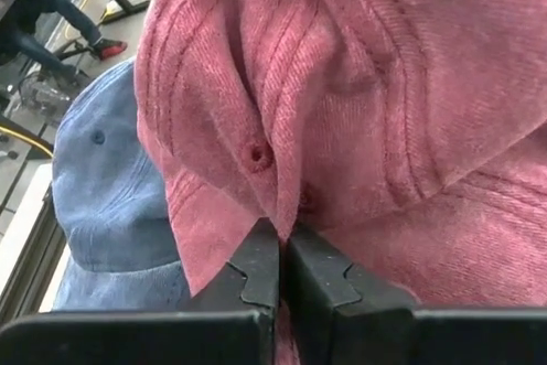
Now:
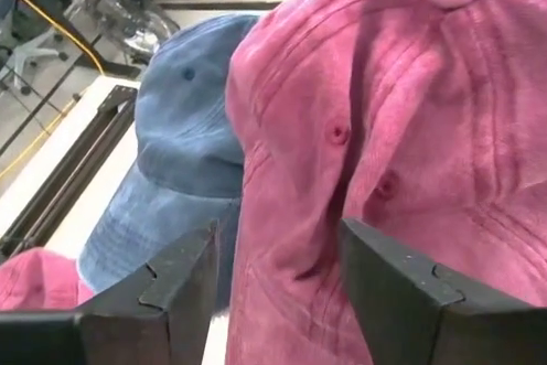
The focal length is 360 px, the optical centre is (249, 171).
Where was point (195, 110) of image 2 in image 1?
[118, 173]
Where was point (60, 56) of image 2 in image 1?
[9, 156]
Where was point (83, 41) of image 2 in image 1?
[29, 135]
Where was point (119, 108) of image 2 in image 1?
hidden
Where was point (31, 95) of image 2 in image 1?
out of view
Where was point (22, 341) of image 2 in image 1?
on the gripper
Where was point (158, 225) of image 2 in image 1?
hidden
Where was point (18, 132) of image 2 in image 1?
out of view
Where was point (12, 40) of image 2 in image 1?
out of view
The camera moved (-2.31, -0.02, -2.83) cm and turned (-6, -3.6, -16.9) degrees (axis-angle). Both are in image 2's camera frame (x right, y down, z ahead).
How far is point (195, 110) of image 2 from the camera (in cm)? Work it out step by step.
Same point in image 1: (118, 173)
Lens distortion: small
With the camera's turn undone = (118, 173) rotated by (6, 3.6, 16.9) degrees = (152, 101)
Parallax in x = 152 - 195 = -43 px
Pixels from centre = 152 - 249 = -97 px
Depth = (focal length × move right - pixels from centre × move ahead) / parallax = (360 × (-2.31) - (-97) × (-2.83)) / (-43) = (-831.6 - 274.51) / (-43) = -1106.11 / (-43) = 25.7 cm
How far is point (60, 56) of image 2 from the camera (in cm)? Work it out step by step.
Same point in image 1: (9, 156)
Lens distortion: small
With the camera's turn undone = (9, 156) rotated by (6, 3.6, 16.9) degrees = (56, 55)
Parallax in x = 56 - 60 = -4 px, too small to triangulate
Depth by eye ≈ 303.6 cm
